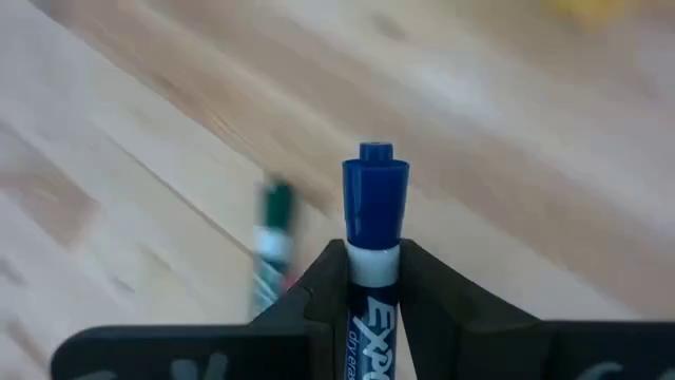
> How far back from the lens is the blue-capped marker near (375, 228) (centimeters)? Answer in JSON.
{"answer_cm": 8.8}
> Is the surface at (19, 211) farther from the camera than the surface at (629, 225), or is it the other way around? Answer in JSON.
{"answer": "surface at (19, 211)"}
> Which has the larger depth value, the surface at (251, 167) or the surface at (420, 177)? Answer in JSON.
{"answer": "surface at (251, 167)"}
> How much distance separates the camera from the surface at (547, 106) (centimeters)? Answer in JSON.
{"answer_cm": 15.6}
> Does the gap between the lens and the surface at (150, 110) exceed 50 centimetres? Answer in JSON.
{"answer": false}
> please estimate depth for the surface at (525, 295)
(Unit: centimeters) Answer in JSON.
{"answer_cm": 15.8}
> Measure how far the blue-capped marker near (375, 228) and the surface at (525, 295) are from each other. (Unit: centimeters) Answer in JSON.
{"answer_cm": 11.2}
